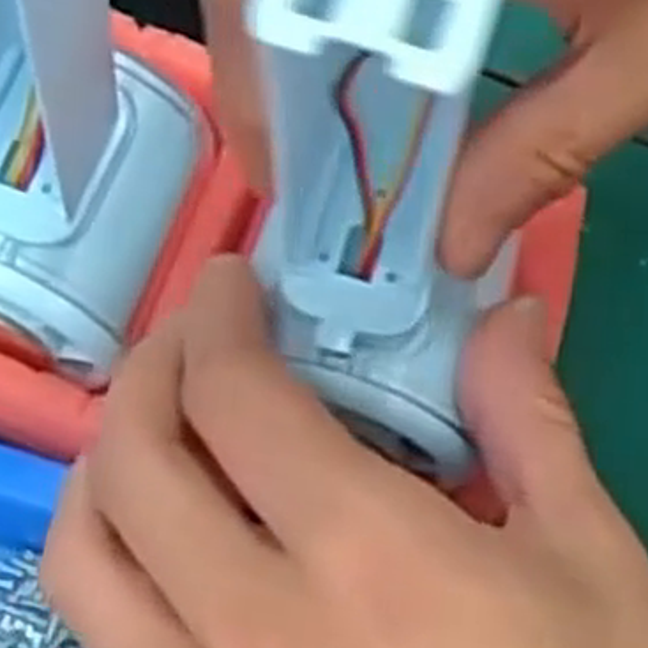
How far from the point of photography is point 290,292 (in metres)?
0.239

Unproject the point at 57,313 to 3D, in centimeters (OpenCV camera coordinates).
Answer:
(-4.9, -0.2, 24.2)

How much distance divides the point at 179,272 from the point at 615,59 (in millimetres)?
100

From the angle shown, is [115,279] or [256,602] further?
[115,279]

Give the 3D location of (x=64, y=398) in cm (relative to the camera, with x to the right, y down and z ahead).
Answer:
(-5.1, 1.5, 25.9)

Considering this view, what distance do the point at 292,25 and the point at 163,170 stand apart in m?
0.117

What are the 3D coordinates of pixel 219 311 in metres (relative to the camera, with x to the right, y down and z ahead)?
(-0.019, -0.002, 0.241)

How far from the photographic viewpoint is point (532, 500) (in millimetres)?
220

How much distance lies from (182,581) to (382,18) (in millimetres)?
97

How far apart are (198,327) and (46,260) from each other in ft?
0.101

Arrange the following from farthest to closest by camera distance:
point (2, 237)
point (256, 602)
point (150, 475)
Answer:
1. point (2, 237)
2. point (150, 475)
3. point (256, 602)

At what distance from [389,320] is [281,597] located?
6.2 centimetres

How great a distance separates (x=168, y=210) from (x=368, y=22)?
0.120m

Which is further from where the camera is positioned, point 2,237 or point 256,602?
point 2,237

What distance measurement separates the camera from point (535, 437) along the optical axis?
0.758ft

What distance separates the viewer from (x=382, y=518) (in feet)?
0.632

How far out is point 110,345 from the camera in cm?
25.1

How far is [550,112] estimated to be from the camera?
222mm

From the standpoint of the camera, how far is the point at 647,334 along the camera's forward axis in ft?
1.074

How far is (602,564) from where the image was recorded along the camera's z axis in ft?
0.695

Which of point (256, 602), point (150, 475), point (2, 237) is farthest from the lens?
point (2, 237)

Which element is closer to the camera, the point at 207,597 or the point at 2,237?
the point at 207,597

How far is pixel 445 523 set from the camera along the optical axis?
199mm
